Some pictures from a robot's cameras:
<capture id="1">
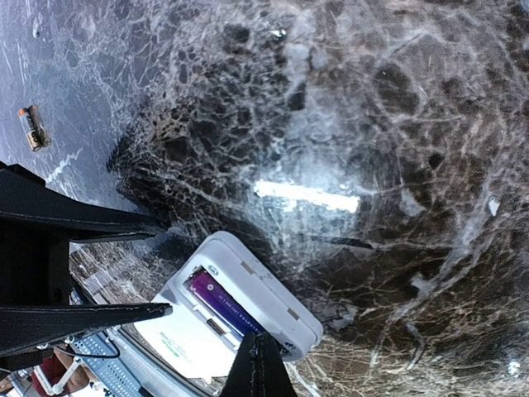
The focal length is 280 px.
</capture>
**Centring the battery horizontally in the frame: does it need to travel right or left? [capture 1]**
Right

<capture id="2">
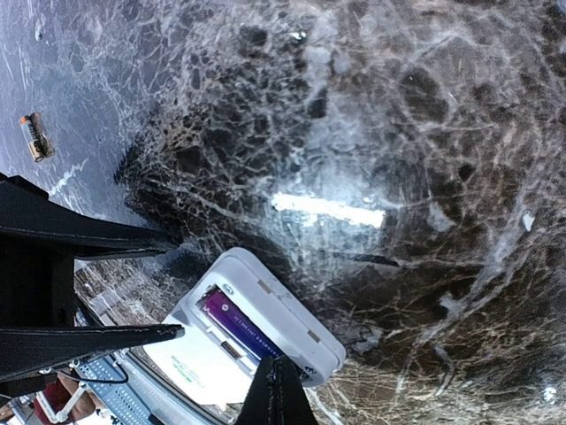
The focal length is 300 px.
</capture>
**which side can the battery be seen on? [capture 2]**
Left

